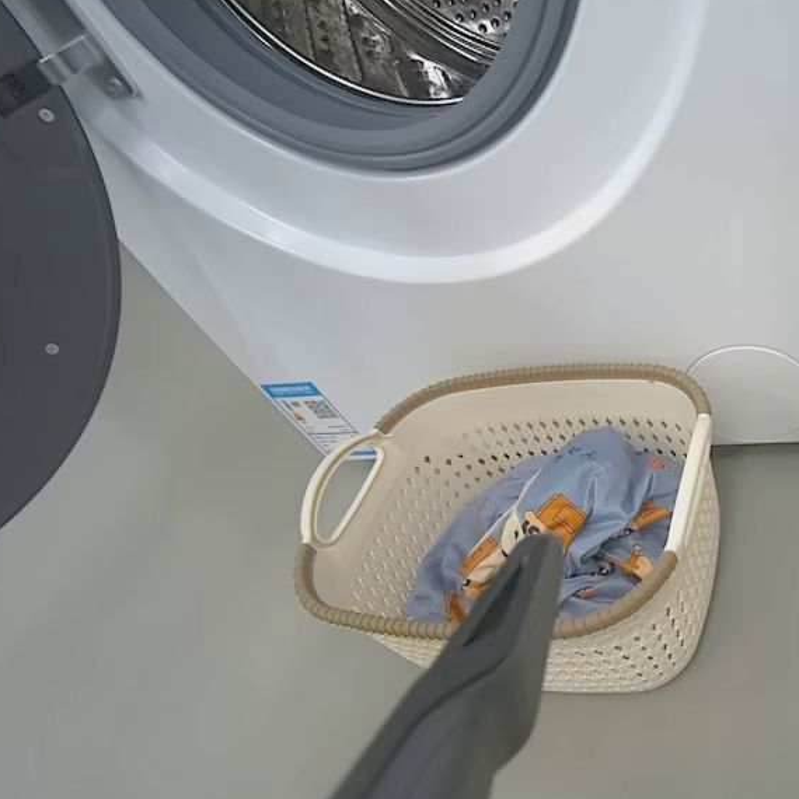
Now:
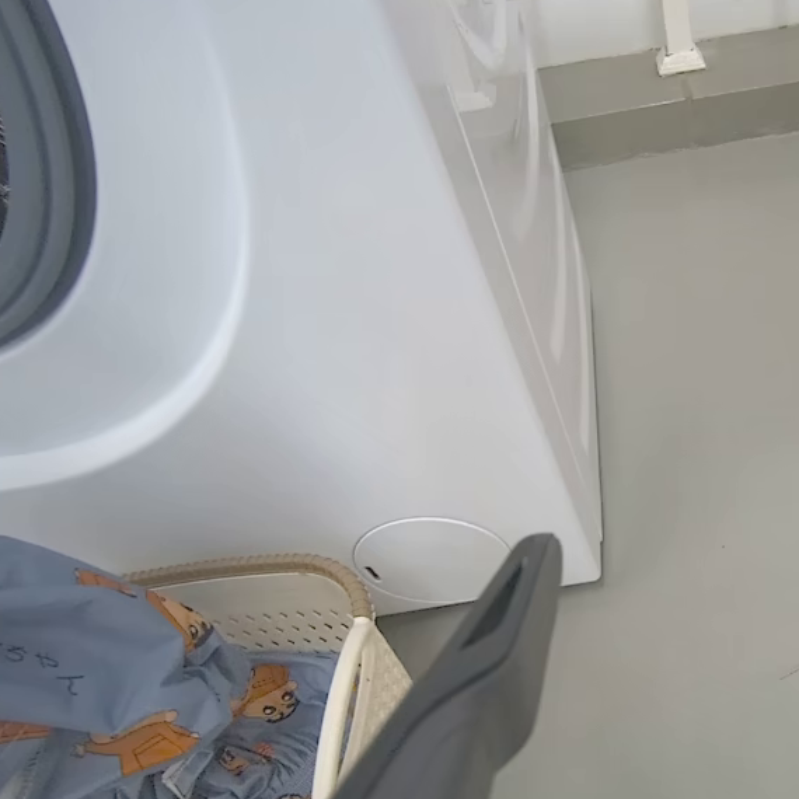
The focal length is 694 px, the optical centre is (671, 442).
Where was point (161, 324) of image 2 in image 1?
[590, 141]
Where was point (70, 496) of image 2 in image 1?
[486, 293]
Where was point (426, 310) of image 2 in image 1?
out of view
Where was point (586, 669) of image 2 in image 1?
out of view
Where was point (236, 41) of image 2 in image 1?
out of view
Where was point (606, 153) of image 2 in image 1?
out of view
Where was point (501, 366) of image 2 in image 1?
out of view
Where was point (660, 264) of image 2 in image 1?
out of view
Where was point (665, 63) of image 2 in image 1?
out of view
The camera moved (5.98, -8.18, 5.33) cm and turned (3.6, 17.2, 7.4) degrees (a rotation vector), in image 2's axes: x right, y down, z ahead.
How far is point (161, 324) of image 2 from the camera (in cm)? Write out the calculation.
Same point in image 1: (590, 141)
Lens distortion: too large to triangulate
Depth ~ 33.8 cm
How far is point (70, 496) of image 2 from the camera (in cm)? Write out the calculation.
Same point in image 1: (486, 293)
Lens distortion: too large to triangulate
Depth ~ 39.2 cm
